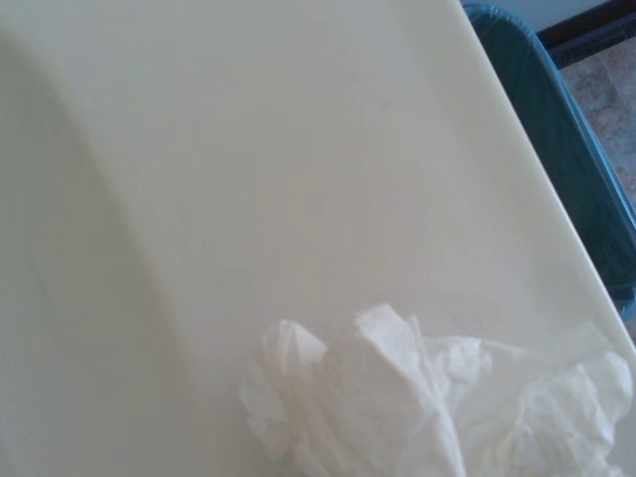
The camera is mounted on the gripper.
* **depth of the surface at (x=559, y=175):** 66.9cm
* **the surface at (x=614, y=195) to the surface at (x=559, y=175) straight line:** 7.1cm
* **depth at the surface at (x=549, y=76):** 62.9cm
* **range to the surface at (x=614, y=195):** 61.2cm
